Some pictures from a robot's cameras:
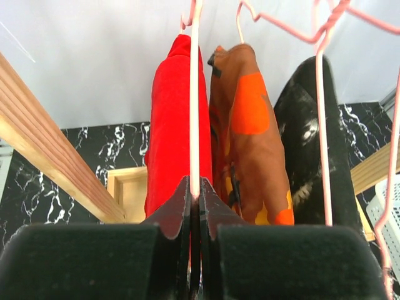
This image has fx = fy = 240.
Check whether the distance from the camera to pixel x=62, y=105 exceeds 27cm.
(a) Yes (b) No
(a)

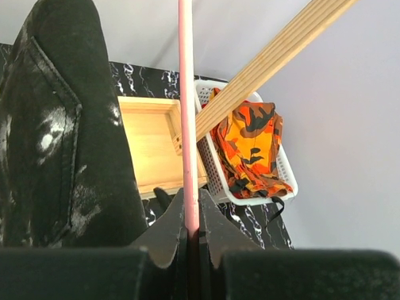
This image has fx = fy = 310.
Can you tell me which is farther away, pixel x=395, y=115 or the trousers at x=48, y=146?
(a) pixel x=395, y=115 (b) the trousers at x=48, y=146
(a)

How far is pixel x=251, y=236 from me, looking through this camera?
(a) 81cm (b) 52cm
(a)

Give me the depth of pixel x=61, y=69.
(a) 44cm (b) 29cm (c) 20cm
(c)

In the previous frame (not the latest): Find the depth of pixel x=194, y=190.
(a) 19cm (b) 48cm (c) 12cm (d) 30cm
(c)

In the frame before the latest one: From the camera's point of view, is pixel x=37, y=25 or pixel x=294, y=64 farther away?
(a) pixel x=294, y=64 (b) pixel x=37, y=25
(a)

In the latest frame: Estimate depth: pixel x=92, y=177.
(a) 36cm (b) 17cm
(b)

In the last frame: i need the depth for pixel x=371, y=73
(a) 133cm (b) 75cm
(b)

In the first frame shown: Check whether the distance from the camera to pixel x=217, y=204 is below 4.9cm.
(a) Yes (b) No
(b)

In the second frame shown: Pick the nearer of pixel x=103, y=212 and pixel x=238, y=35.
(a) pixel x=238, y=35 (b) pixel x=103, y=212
(b)

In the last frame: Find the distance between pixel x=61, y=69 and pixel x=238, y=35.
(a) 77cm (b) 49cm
(a)

